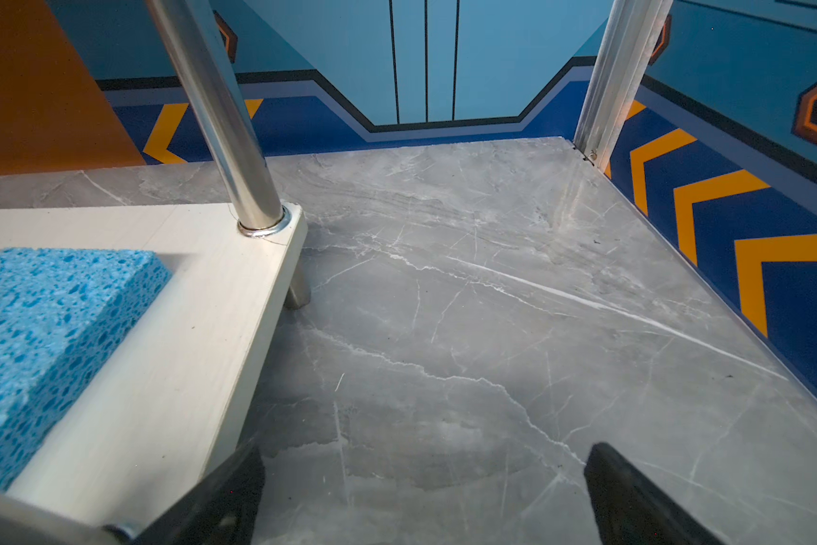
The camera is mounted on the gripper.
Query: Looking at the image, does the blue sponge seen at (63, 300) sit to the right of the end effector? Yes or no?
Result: no
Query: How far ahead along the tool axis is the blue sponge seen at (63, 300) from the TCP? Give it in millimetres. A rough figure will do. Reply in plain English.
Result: 58 millimetres in the pointing direction.
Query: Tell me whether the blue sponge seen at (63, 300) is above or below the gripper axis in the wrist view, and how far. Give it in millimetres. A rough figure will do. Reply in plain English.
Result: Target offset 17 millimetres up.
